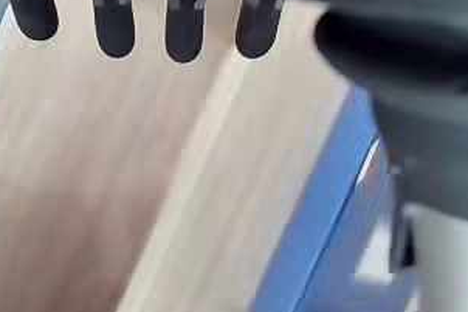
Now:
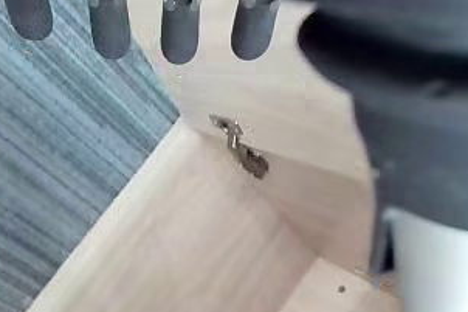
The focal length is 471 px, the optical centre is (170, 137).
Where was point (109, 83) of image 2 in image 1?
out of view
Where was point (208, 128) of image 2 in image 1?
out of view
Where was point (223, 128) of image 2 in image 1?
out of view
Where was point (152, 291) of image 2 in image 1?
[65, 112]
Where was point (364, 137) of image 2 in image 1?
on the gripper
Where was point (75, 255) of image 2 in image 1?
out of view
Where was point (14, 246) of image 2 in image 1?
out of view
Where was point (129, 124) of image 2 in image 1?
out of view
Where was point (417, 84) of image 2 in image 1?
on the gripper
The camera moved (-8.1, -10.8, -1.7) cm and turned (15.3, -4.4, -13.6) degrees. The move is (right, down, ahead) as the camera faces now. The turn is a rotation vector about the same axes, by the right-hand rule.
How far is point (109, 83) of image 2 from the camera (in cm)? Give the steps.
In image 1: out of view, so can't triangulate
Depth by eye ≈ 68.0 cm
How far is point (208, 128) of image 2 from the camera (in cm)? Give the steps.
In image 1: out of view, so can't triangulate
Depth by eye ≈ 64.5 cm
